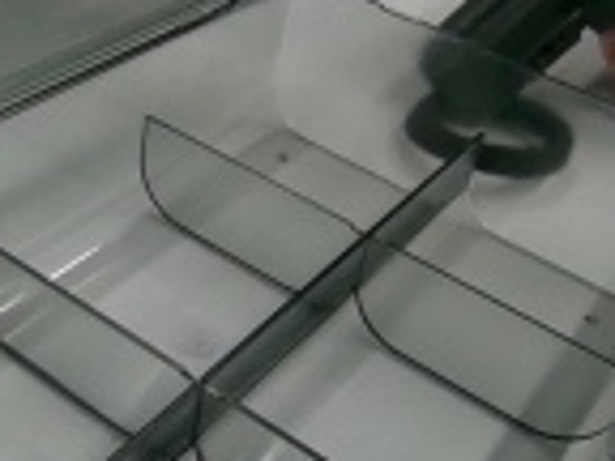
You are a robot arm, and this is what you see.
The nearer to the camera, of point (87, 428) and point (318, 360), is point (87, 428).
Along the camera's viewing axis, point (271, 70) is 261 mm out.
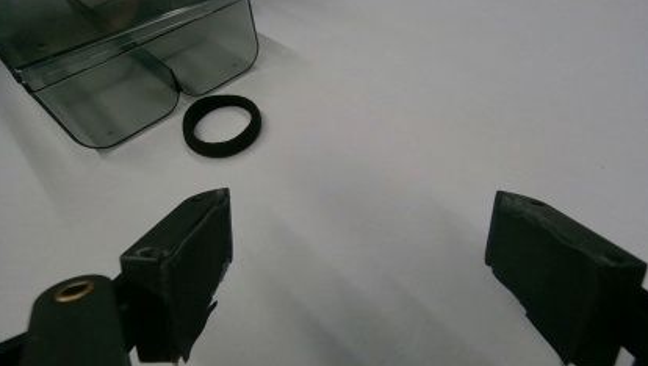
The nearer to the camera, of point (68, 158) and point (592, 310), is point (592, 310).
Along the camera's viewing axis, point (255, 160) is 177 mm out.
